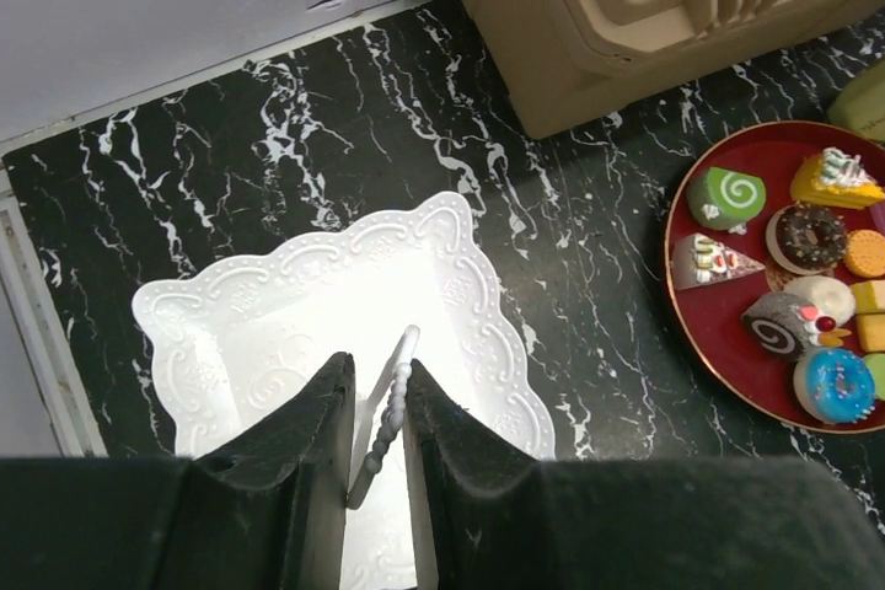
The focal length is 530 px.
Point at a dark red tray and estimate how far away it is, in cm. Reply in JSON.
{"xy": [763, 150], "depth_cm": 53.7}
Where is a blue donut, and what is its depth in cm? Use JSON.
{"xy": [832, 380], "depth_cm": 46.7}
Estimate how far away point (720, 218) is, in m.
0.49
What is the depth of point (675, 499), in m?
0.03
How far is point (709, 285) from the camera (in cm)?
50.9
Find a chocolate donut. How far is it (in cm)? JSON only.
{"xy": [804, 230], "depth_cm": 49.2}
